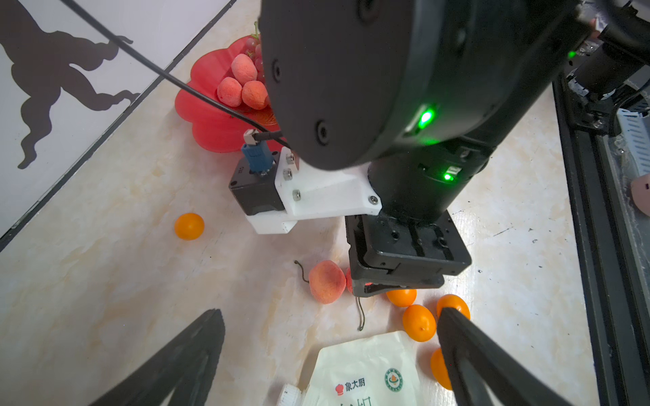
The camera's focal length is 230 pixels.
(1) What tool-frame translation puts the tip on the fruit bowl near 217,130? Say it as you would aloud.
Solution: Left by seventeen centimetres, up by one centimetre, forward by thirty centimetres
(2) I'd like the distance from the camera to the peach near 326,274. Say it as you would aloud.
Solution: Twenty-four centimetres
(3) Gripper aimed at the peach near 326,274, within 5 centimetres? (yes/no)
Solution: No
